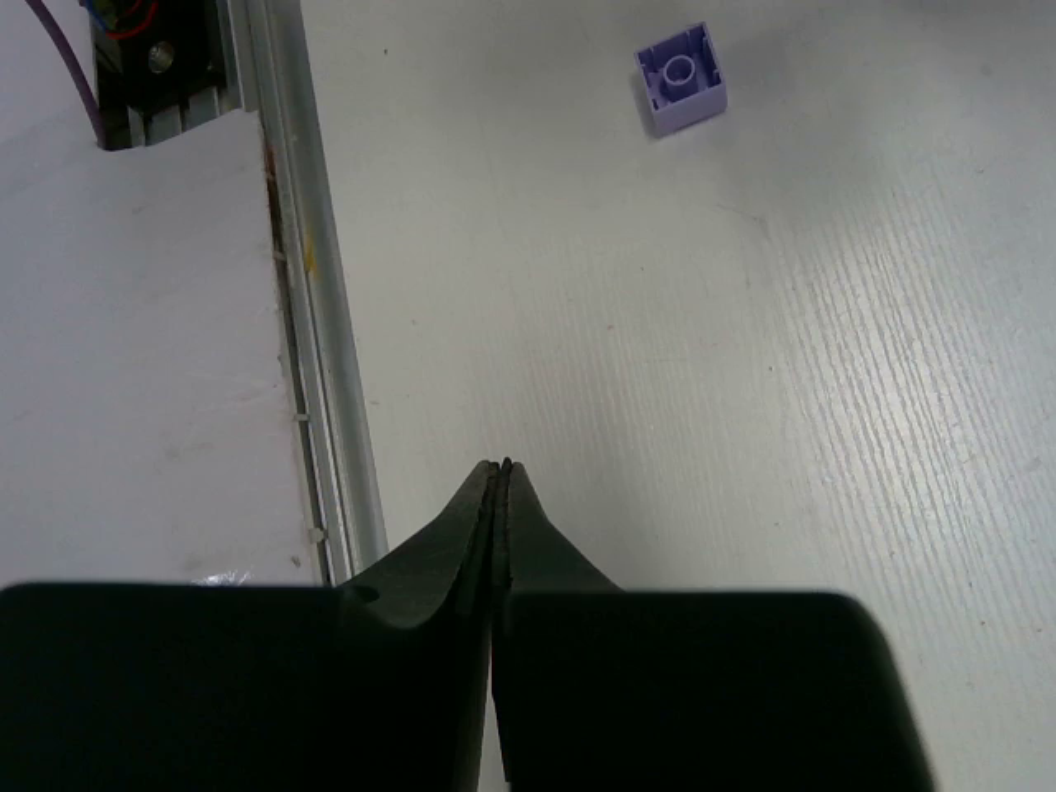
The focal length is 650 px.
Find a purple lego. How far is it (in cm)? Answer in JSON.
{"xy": [680, 66], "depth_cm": 28.0}
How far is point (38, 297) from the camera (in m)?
0.424
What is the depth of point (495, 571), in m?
0.088
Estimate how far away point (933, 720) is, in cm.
24.3
